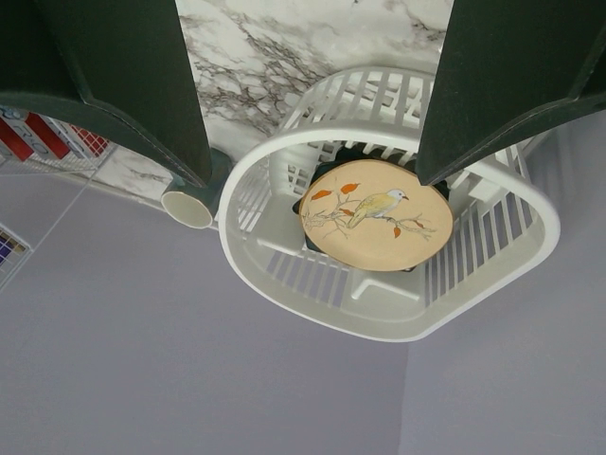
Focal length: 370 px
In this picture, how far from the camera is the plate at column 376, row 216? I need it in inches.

~20.3in.

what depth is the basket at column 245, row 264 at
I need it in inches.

~22.0in.

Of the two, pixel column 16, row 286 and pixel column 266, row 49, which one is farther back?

Pixel column 16, row 286.

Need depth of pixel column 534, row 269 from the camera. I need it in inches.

~16.6in.

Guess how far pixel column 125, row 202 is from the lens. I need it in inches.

~31.7in.

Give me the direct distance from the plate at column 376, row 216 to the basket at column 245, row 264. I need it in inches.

~8.1in.

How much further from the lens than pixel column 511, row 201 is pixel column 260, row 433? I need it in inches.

~7.4in.

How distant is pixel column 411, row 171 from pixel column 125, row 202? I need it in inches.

~24.8in.

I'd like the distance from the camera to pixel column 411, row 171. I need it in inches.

~17.6in.

